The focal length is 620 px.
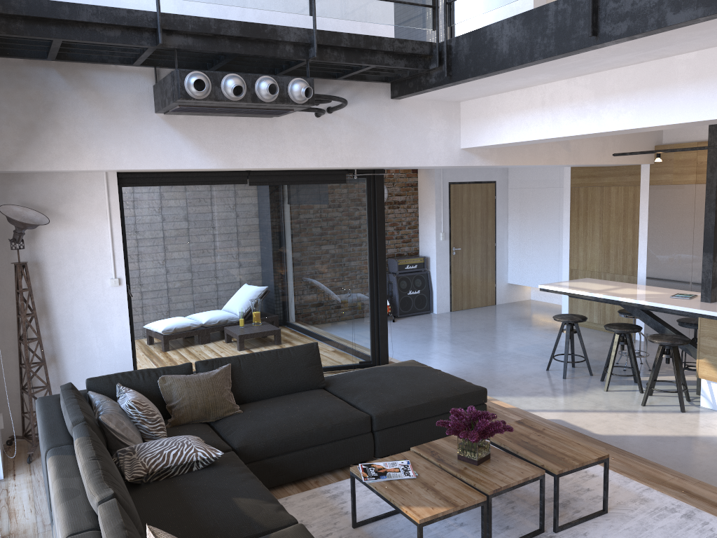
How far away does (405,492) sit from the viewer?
3081mm

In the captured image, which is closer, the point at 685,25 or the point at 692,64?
the point at 685,25

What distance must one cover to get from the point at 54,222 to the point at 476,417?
3501 mm

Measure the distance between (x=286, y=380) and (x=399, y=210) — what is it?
5987 mm

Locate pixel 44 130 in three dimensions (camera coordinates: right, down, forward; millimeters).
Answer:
(-2188, -1030, 4327)

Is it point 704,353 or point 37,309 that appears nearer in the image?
point 37,309

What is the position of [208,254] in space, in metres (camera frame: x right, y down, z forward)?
(-1.46, -0.23, 6.05)

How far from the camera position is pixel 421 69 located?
16.6ft

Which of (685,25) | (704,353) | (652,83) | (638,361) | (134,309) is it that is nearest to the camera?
(685,25)

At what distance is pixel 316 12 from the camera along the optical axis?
14.6ft

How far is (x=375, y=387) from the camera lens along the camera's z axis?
4.68 m

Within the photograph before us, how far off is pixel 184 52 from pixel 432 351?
4792mm

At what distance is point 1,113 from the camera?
4189 mm

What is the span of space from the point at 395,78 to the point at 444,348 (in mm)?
3726

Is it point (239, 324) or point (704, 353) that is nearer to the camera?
point (704, 353)

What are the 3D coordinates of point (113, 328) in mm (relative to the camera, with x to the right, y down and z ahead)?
(-2006, 411, 5075)

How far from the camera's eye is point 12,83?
420 centimetres

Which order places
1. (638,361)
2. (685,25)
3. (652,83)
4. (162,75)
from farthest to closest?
(638,361) > (162,75) > (652,83) > (685,25)

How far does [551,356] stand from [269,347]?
3081 millimetres

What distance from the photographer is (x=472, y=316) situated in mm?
9846

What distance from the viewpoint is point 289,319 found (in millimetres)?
6322

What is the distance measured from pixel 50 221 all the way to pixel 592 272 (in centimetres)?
681

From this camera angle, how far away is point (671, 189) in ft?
24.5
